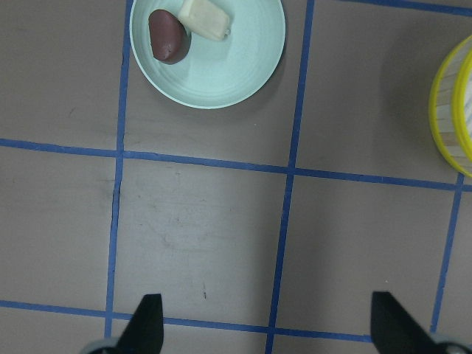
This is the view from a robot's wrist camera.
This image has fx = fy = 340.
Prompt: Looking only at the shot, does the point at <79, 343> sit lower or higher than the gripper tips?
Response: lower

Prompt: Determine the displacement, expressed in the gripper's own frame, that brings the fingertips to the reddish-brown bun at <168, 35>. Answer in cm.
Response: left by 9.9 cm, up by 20.5 cm and forward by 28.4 cm

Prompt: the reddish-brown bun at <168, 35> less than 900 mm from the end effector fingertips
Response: yes

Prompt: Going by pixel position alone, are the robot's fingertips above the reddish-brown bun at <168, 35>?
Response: no

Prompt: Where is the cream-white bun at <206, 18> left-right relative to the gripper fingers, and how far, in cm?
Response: left by 5.1 cm

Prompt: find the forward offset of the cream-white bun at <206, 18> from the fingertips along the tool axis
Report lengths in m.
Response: 0.289 m

